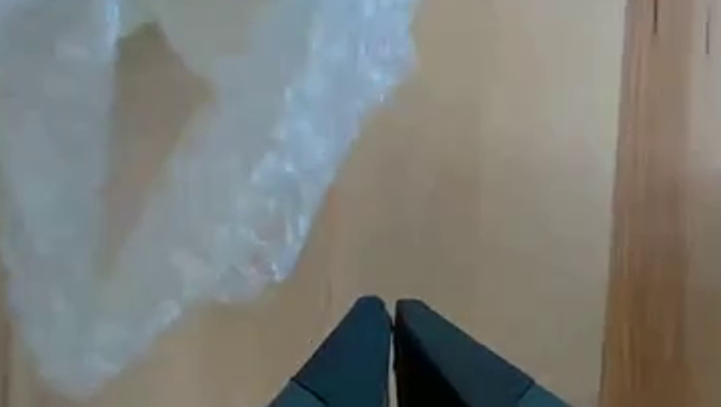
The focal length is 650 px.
**Question:** Tell me whether pixel (437, 359) is closer to the camera than the wrap located at (185, 123). Format: JSON
**Answer:** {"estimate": true}

**Question:** What's the range from the camera to pixel (69, 1) in inches? Format: JSON
**Answer:** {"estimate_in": 7.0}

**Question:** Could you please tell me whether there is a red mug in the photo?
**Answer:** No, there is no red mug in view.

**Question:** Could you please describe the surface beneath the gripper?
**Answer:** It is a flat, light brown surface with a wood-grain look and a darker strip towards the right.

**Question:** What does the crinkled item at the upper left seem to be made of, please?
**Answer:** It seems to be made of thin, translucent plastic, possibly bubble wrap.

**Question:** Quick one: depth of pixel (419, 123) in inches? Format: JSON
**Answer:** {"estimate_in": 7.5}

**Question:** Is the distance from the camera to pixel (477, 393) greater than the distance to pixel (443, 107)? Format: JSON
**Answer:** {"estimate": false}

